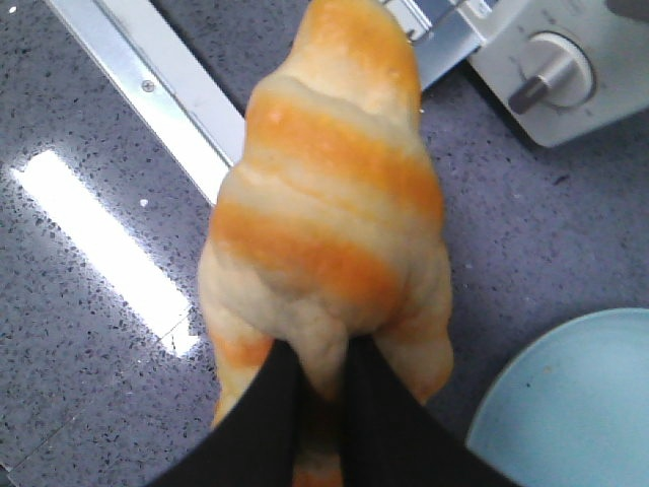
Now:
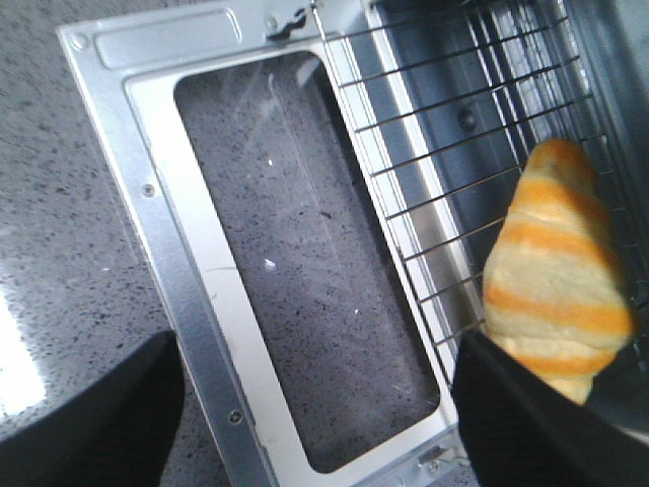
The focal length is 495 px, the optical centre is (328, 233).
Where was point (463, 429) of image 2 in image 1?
on the gripper
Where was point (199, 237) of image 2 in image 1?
out of view
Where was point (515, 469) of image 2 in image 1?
on the gripper
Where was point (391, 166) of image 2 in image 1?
out of view
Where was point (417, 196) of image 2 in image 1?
out of view
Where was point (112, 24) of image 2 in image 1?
out of view
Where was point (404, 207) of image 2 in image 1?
out of view
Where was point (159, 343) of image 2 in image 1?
on the gripper
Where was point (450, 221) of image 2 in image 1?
out of view
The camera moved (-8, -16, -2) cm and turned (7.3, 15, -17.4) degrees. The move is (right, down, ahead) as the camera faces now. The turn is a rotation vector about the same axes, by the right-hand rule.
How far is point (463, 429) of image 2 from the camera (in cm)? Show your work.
In image 1: it moves with the camera, so can't triangulate
Depth by eye ≈ 10.9 cm
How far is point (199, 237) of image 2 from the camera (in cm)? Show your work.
In image 1: out of view, so can't triangulate
Depth by eye ≈ 25.5 cm
